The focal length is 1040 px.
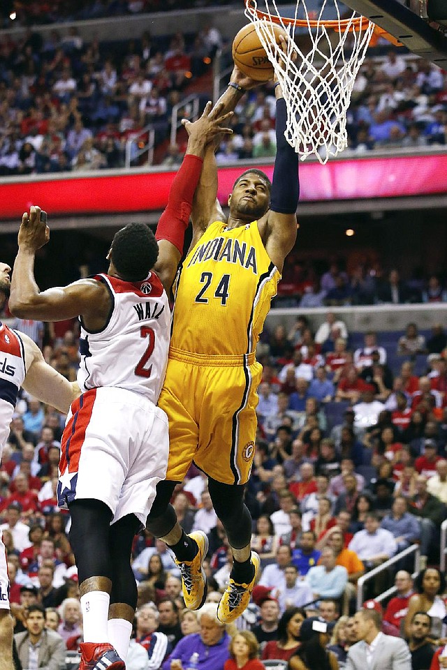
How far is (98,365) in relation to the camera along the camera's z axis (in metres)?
5.07

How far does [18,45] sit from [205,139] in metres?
20.3

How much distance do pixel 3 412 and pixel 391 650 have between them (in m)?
4.25

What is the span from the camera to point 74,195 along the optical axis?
66.4 ft

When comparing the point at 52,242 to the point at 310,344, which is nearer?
the point at 310,344

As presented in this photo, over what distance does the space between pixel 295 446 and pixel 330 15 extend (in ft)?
24.7

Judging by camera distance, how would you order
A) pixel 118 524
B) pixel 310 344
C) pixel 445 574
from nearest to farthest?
pixel 118 524 → pixel 445 574 → pixel 310 344

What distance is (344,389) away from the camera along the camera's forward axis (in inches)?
585

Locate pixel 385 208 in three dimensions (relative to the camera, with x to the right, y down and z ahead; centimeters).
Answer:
(297, -232, 1908)

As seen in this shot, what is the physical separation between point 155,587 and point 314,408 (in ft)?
13.9

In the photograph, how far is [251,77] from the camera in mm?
6109

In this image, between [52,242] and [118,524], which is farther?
[52,242]

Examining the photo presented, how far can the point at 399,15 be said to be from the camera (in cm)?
545

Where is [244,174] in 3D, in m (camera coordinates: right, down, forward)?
(0.12, -0.92, 6.02)

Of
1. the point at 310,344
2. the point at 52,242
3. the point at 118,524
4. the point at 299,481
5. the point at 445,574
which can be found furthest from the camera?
the point at 52,242

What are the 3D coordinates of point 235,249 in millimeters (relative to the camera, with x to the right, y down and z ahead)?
(67, -469, 5719)

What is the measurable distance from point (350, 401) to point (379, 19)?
9563mm

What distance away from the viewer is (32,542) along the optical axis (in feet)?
40.2

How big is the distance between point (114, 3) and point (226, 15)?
3.50m

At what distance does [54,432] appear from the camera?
15219 millimetres

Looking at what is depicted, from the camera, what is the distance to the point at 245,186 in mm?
5992

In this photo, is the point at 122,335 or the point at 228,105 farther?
the point at 228,105

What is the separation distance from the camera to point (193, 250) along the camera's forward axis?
5.87 meters
